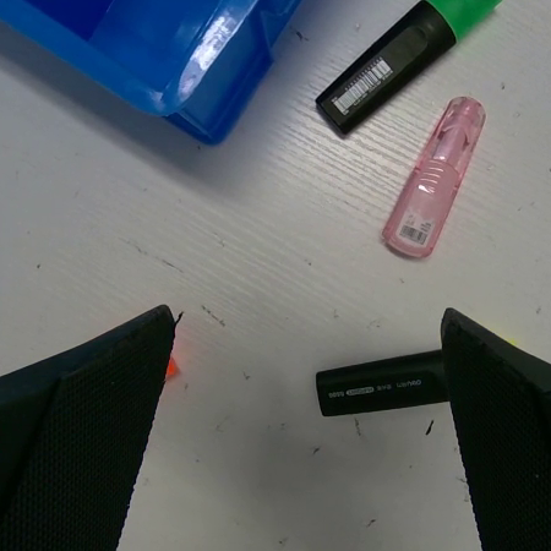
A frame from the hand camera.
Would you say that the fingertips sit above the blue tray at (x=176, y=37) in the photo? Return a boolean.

false

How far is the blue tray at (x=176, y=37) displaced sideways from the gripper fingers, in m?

left: 0.071 metres

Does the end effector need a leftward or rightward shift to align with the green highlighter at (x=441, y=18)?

right

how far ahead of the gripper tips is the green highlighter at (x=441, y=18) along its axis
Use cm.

15.8 centimetres

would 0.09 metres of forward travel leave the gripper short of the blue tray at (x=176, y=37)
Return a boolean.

true

